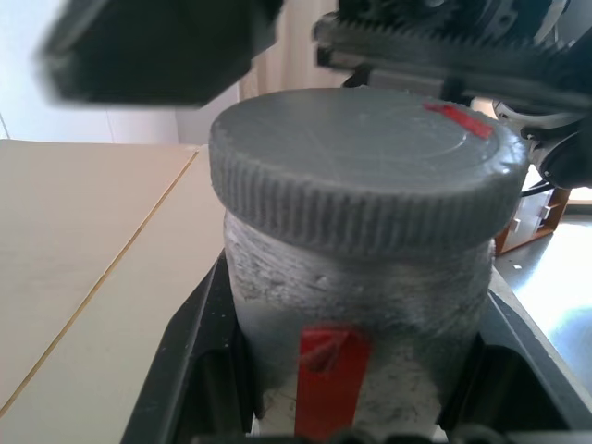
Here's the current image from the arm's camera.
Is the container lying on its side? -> No, the container is standing upright.
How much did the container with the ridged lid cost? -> Can't tell from the photo.
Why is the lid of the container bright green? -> It isn't green; it's grey.
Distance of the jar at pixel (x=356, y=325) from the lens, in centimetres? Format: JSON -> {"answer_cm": 5.4}
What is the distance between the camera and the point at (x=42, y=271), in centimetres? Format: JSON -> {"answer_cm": 34.3}
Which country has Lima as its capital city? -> Lima is the capital of Peru.
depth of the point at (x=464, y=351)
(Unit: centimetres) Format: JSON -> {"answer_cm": 6.1}
